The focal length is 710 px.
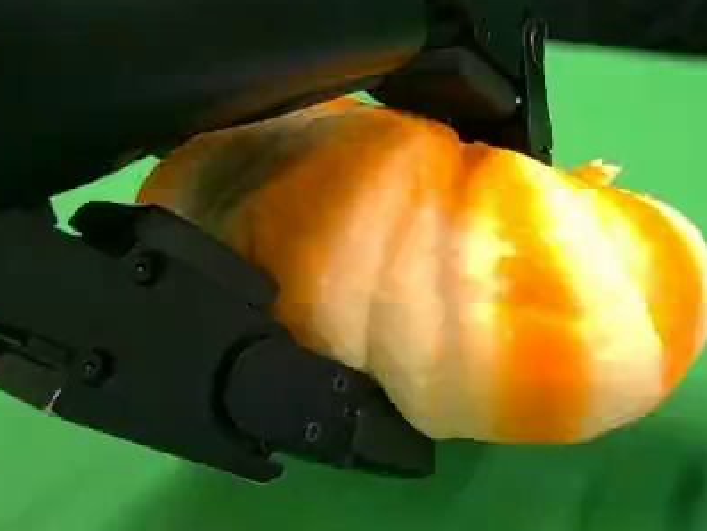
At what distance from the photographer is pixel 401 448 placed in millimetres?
113

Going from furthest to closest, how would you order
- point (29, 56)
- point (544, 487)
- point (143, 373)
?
point (544, 487) → point (143, 373) → point (29, 56)

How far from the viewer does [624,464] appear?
0.152 meters

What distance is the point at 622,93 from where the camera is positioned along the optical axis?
34.4cm

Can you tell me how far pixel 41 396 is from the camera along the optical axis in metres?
0.080

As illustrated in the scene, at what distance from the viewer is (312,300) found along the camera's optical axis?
0.100 metres

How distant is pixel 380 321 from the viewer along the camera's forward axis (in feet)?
0.335

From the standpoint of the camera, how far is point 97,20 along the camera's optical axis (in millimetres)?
60

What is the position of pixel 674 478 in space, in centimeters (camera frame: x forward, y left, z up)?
(14.6, -7.0, -4.7)

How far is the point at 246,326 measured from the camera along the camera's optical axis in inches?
3.64

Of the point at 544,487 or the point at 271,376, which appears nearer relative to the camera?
the point at 271,376

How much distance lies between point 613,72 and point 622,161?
11.7 centimetres

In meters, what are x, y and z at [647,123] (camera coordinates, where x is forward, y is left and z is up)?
(0.307, -0.135, 0.065)

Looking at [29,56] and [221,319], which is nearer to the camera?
[29,56]

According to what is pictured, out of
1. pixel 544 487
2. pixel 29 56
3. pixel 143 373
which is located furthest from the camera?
pixel 544 487

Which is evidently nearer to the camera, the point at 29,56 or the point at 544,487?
the point at 29,56

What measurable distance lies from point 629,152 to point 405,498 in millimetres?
196

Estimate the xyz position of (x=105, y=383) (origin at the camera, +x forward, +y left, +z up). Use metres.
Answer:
(0.081, 0.027, -0.013)

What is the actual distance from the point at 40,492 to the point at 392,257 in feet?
0.389

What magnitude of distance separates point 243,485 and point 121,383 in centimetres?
9.0

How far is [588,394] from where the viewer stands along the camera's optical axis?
103 millimetres

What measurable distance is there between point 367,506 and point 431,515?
0.014 m
